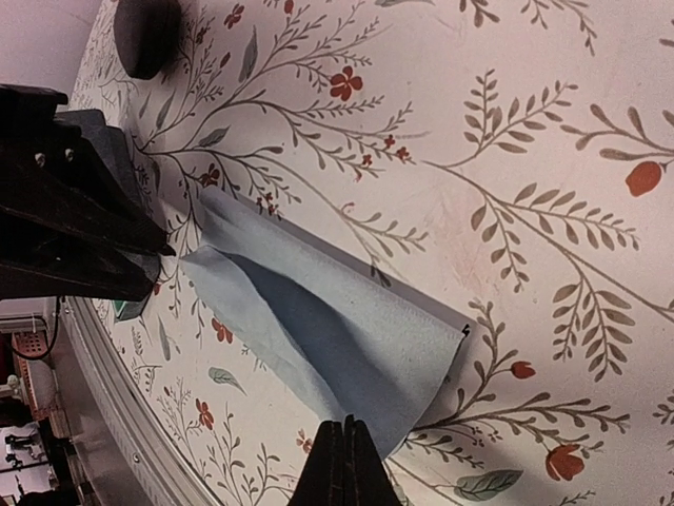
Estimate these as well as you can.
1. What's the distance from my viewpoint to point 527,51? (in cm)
8.3 centimetres
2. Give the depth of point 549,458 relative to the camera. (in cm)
7.9 centimetres
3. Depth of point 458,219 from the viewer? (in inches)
3.9 inches
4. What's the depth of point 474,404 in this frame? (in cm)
9.4 centimetres
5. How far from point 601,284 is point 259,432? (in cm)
15.2 centimetres
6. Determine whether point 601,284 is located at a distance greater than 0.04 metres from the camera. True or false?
True
